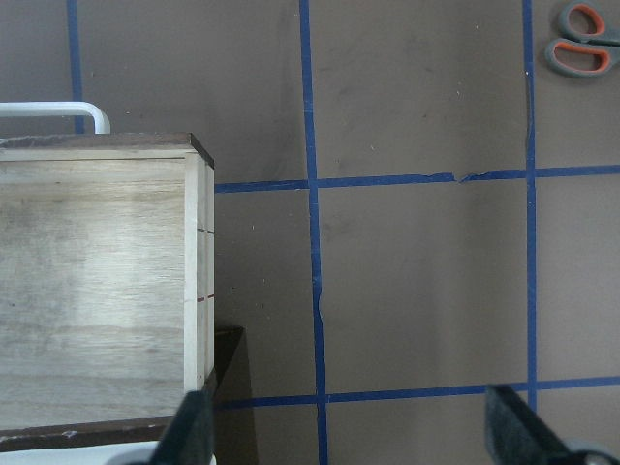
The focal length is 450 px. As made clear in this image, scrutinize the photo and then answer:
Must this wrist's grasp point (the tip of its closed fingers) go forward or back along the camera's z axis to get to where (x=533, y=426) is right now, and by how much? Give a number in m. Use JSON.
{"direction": "back", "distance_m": 0.043}

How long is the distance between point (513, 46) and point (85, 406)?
0.54m

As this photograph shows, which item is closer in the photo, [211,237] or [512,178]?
[211,237]

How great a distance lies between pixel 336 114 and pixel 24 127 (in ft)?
1.09

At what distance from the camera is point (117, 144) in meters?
0.31

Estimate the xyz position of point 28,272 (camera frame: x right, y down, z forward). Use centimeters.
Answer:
(-23.3, 3.2, 37.0)

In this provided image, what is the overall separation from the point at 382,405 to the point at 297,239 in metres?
0.21

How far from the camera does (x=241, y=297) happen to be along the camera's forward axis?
0.49 meters

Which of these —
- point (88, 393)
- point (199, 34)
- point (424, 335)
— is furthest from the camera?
point (424, 335)

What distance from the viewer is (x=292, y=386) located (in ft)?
1.65

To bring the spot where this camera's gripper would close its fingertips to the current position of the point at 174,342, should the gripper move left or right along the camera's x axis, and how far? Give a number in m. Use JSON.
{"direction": "left", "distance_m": 0.124}

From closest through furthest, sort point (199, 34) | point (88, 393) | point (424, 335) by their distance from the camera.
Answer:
point (88, 393) → point (199, 34) → point (424, 335)

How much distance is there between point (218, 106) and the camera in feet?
1.56

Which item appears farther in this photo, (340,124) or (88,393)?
(340,124)

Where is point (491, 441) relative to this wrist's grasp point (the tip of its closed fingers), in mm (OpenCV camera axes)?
(44, 7, -21)

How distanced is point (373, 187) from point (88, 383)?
326 mm

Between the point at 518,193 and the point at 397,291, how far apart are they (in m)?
0.17

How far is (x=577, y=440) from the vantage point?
1.692 feet

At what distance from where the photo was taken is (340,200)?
19.20 inches

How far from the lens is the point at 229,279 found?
49.2cm

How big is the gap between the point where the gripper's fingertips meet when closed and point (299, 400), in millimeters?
367

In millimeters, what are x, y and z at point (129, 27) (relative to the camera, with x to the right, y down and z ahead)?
(-190, -216, 468)

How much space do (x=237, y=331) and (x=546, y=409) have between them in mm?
362

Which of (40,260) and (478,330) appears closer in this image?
(40,260)

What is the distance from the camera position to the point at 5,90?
1.545 feet

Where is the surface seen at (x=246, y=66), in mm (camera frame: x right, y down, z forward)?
(-68, -177, 474)

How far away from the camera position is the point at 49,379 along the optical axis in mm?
365
